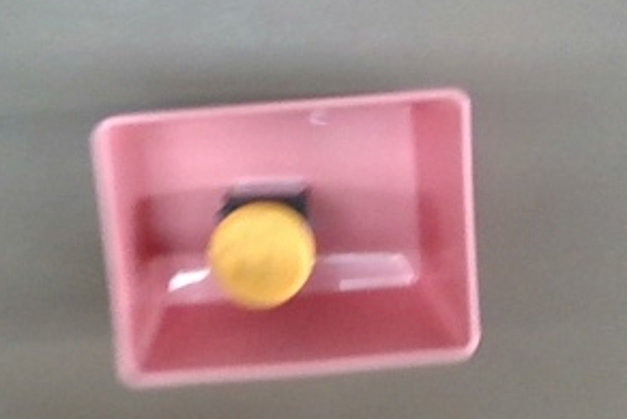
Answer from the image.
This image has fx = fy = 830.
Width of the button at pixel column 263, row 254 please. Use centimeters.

4.2 centimeters

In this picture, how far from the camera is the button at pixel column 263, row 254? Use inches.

12.4 inches

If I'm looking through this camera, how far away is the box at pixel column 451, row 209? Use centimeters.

35.2 centimeters

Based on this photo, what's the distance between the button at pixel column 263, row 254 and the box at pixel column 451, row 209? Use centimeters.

9.0 centimeters

